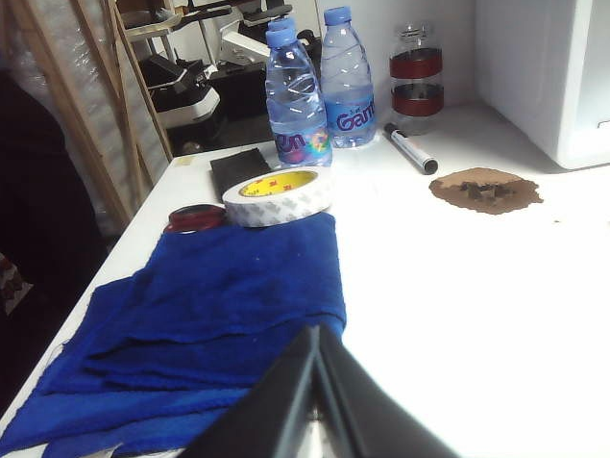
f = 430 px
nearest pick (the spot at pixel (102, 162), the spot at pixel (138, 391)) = the spot at pixel (138, 391)
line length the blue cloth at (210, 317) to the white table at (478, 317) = 199 mm
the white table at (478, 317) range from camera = 304 mm
